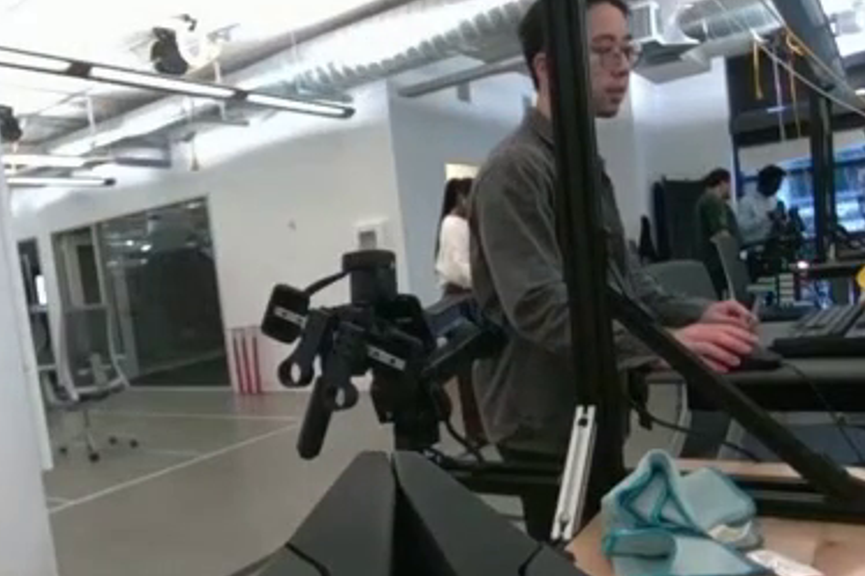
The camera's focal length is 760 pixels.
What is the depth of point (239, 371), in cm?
604.2
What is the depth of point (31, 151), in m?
5.89
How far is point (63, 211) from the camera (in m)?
6.05
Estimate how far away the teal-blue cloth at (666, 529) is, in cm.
69.0
